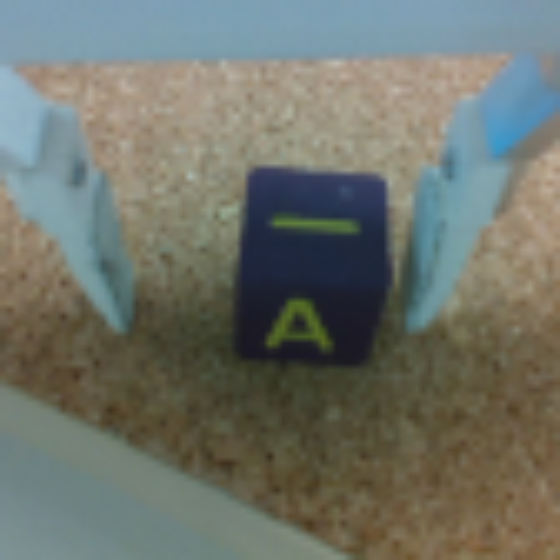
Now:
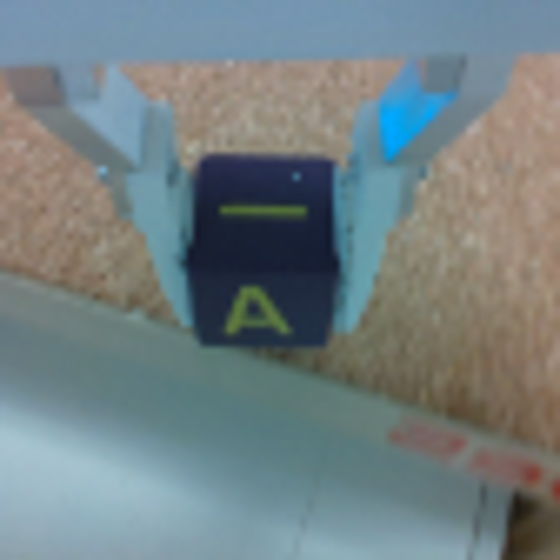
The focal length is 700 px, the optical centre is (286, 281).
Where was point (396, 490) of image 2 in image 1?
out of view
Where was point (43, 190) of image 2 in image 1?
[27, 257]
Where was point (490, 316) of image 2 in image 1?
out of view
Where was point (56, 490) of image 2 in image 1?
out of view
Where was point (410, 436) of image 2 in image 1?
out of view
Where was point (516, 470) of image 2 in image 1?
out of view
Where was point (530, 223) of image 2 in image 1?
out of view
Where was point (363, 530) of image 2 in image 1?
out of view
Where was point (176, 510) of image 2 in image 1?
out of view
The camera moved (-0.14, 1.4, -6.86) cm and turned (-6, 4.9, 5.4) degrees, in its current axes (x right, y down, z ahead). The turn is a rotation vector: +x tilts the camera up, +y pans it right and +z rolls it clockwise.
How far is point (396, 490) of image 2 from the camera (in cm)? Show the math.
Same point in image 1: out of view, so can't triangulate
Estimated depth ≈ 31.8 cm
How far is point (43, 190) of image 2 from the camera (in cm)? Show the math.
Same point in image 1: (27, 257)
Lens distortion: small
Without the rotation = (27, 257) rotated by (6, -4.9, -5.4) degrees = (-50, 209)
Parallax in x = -50 − 43 = -93 px
Pixels from centre = -50 − 286 = -336 px
Depth = (focal length × move right − pixels from centre × move ahead) / parallax = (700 × (-0.14) − (-336) × (-6.86)) / (-93) = (-98 − 2304.96) / (-93) = -2402.96 / (-93) = 25.8 cm
